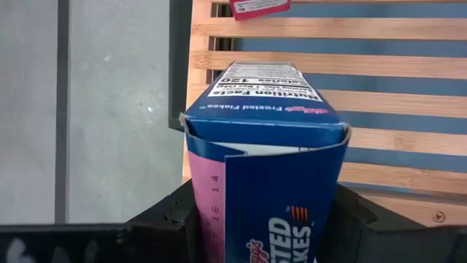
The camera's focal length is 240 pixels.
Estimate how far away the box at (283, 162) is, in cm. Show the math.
Real span ≈ 4.0 cm
Edge pixels: (190, 162), (341, 162)
Span in the image = 341 - 190 = 151 px
Distance from the camera = focal length × real span / span in the image = 240 × 4.0 / 151 = 6.4 cm
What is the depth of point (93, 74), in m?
1.24
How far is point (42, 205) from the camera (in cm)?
135.0
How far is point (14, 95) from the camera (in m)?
1.34
